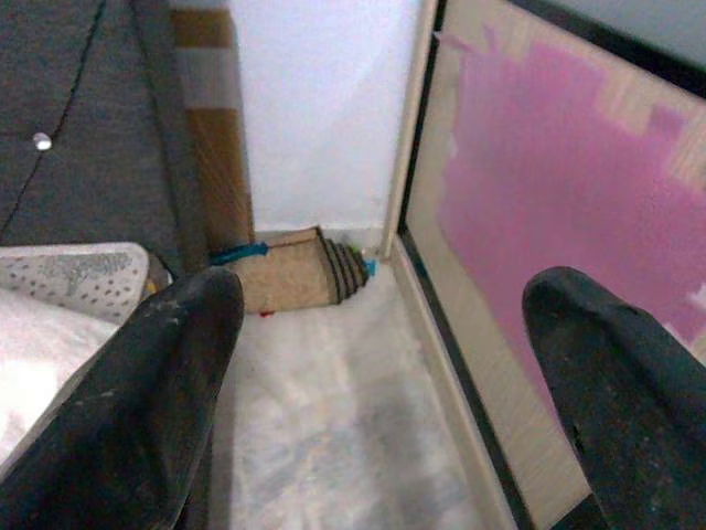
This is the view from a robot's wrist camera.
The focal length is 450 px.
Who is nearer to the camera, the surface at x=589, y=38 or the surface at x=399, y=133?
[A] the surface at x=589, y=38
[B] the surface at x=399, y=133

A

how far away is the surface at x=573, y=151 from the surface at x=589, y=38
[A] 6.4 cm
[B] 12.3 cm

B

Tell me the distance between the camera and the surface at x=667, y=209.
[A] 4.0 cm
[B] 8.7 cm
[C] 18.9 cm
[D] 41.1 cm

D

what depth is the surface at x=206, y=115 at
[A] 89.6 cm
[B] 163.1 cm

A

Calculate the distance from the surface at x=667, y=209 to the surface at x=399, y=133.
[A] 44.0 cm
[B] 70.0 cm

B

Checking: how far is the surface at x=577, y=332 from my camera right now?
[A] 8.0 cm
[B] 16.3 cm
[C] 33.1 cm

A

What's the range from the camera to the surface at x=485, y=494?
[A] 50.3 cm
[B] 113.4 cm
[C] 75.5 cm
[D] 33.5 cm

C

Less than 70 cm between the lens and the surface at x=573, y=151?
[A] Yes
[B] No

A

